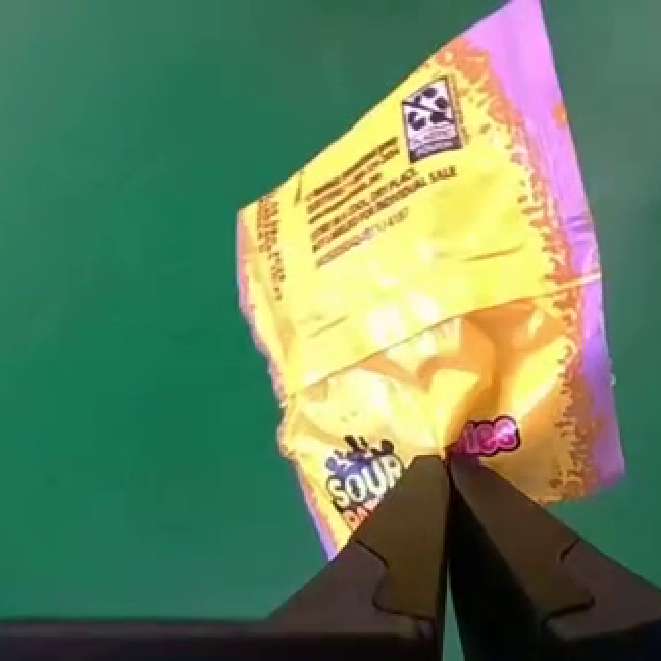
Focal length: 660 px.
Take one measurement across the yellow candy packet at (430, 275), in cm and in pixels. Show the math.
Real size ≈ 6.7 cm
Edges: (249, 320), (594, 236)
Size in the image = √((594 − 249)² + (320 − 236)²) = 355 px
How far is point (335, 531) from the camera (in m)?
0.12
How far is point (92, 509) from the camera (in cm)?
23.9
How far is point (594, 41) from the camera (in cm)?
28.6
